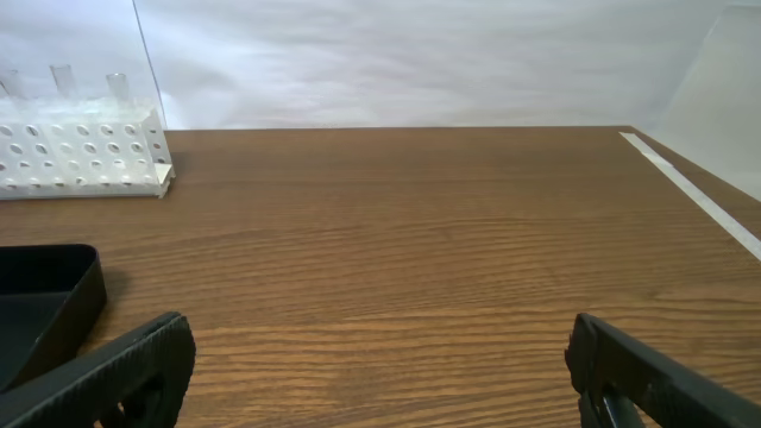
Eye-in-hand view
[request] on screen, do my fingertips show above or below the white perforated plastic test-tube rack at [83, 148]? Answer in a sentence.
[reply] In the image, the fingertips are below the white perforated plastic test-tube rack at [83, 148].
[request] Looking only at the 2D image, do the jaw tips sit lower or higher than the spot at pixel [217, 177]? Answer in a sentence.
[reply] In the 2D image, the jaw tips appear lower than the spot at pixel [217, 177].
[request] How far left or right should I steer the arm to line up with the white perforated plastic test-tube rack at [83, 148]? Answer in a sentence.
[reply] Lining my fingers up with the white perforated plastic test-tube rack at [83, 148] takes a sideways move of 0.321 m left.
